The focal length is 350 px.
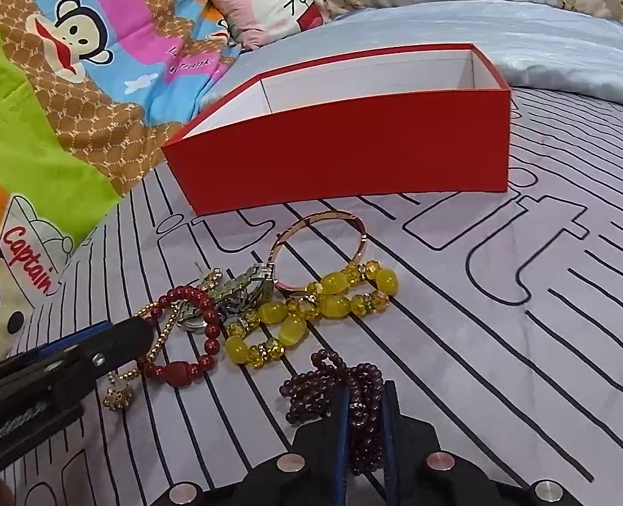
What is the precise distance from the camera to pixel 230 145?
0.218 meters

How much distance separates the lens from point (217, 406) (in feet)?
0.469

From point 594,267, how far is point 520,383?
0.079 m

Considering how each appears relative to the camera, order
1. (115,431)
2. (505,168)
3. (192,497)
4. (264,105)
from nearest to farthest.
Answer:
(192,497)
(115,431)
(505,168)
(264,105)

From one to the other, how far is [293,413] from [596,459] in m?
0.117

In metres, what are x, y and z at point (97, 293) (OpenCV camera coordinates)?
(-0.176, 0.025, 0.247)

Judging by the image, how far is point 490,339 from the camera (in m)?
0.126

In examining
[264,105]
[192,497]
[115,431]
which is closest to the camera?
[192,497]

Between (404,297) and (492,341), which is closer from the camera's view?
(492,341)

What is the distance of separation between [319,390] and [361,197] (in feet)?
0.441

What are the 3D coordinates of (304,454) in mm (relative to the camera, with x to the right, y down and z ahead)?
(-3, 49, 76)

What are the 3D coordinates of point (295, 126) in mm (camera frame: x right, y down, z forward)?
(-11, -75, 198)

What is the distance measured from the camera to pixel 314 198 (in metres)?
0.235

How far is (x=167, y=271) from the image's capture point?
232mm

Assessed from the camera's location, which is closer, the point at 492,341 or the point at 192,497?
the point at 192,497

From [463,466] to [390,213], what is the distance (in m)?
0.157

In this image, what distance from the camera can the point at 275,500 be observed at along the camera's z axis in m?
0.058

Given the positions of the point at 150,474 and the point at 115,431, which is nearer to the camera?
the point at 150,474

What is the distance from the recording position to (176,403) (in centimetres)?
15.1

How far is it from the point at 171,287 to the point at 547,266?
0.721 feet

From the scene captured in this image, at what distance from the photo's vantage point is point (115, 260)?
274 mm

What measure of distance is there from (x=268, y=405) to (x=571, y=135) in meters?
0.302

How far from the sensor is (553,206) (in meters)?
0.170
